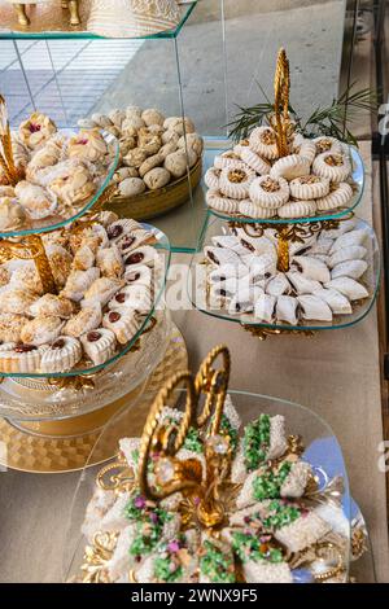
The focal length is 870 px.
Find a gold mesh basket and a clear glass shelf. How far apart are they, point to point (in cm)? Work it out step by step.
Gold mesh basket: pixel (157, 197), depth ≈ 149.7 cm
Clear glass shelf: pixel (247, 411), depth ≈ 102.8 cm
Gap in the image plane ≈ 33.6 cm
Depth gap = 149.7 - 102.8 = 46.9 cm
Distance = √(gap in the image plane² + depth gap²) = √(33.6² + 46.9²) = 57.7 cm
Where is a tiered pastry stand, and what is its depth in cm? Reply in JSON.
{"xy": [248, 410], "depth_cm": 102.9}
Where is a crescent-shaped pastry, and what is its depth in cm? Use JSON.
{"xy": [42, 331], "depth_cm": 102.5}
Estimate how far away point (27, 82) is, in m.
1.58
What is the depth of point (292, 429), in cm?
101.1
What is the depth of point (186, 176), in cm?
149.4
